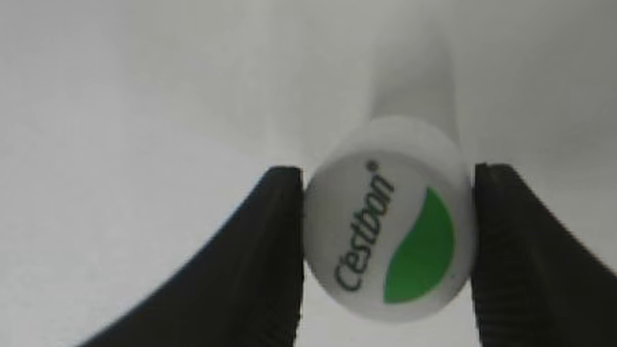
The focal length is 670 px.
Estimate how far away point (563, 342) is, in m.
0.069
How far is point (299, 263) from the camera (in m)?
0.109
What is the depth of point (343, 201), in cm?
11.0
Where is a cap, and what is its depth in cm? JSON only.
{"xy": [390, 233], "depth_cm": 10.9}
